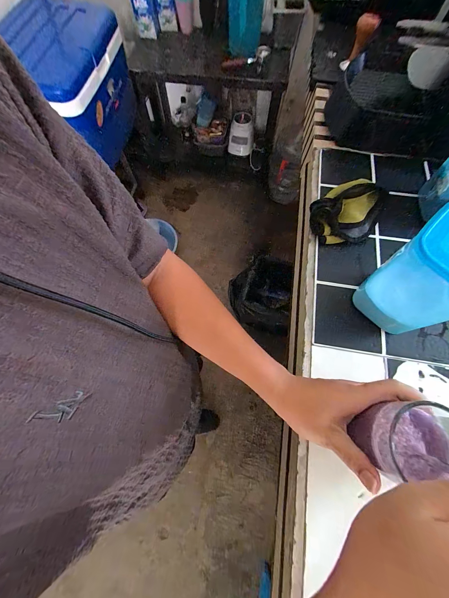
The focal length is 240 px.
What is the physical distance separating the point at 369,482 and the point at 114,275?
0.932 feet

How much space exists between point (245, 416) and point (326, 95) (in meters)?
1.262

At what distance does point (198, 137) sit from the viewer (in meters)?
1.676

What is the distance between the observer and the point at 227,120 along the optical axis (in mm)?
1523

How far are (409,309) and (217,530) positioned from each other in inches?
49.40

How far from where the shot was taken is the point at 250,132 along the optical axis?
1.537m

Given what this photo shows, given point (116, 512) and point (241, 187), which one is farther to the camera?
point (241, 187)

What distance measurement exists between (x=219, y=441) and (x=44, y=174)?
131.6 cm

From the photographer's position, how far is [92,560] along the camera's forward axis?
3.324 feet

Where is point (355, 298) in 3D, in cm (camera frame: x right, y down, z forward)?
(19.7, 0.0, 36.1)

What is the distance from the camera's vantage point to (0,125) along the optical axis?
0.136 m

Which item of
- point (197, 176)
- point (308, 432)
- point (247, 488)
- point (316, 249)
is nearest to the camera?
point (308, 432)

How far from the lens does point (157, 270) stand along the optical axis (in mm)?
298

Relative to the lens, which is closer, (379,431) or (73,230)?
(73,230)

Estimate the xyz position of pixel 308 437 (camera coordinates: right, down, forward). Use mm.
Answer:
(89, 147, 253)

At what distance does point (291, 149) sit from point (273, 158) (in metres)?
0.197

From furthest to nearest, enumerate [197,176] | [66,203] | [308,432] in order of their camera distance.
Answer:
1. [197,176]
2. [308,432]
3. [66,203]

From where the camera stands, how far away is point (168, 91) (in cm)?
144.9

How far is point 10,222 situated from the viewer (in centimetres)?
14.6

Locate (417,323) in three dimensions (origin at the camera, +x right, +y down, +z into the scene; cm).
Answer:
(23.7, 3.0, 29.5)

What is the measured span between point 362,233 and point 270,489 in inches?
45.95

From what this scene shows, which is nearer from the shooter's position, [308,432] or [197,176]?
[308,432]

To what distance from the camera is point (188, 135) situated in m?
1.676
